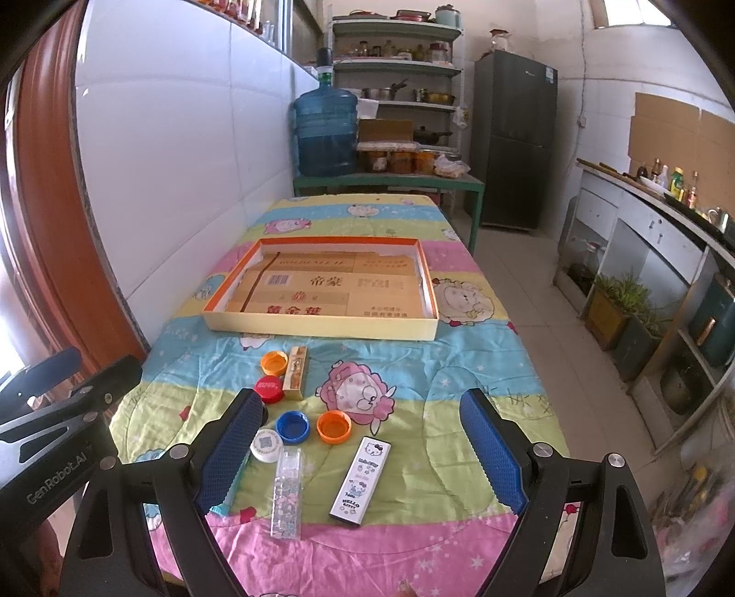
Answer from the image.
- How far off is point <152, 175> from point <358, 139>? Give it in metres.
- 0.999 m
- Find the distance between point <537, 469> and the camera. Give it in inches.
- 2.4 in
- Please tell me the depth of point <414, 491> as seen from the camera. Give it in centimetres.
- 19.7 cm
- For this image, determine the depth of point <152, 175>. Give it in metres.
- 0.298 m
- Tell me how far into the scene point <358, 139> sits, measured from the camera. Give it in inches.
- 42.2 in
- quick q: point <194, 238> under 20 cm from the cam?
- no
